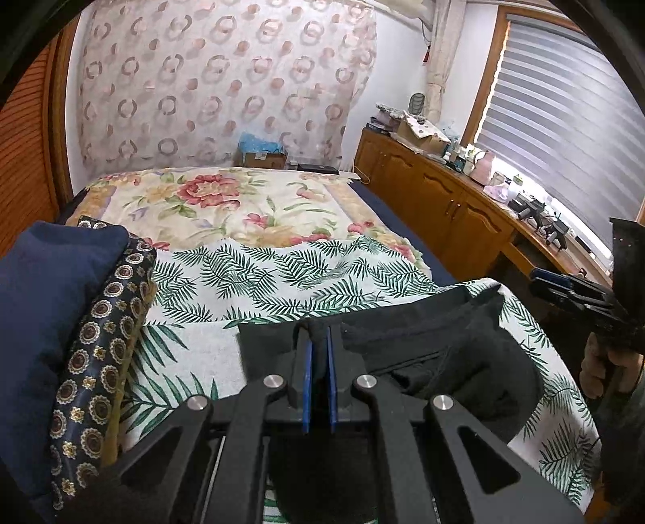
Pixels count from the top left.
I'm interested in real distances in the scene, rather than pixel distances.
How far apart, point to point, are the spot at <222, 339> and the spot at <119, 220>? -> roughly 77.6 cm
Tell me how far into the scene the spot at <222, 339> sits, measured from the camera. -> roughly 18.2 cm
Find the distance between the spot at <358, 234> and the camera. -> roughly 87.7 cm
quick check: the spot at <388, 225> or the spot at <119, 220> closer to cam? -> the spot at <119, 220>
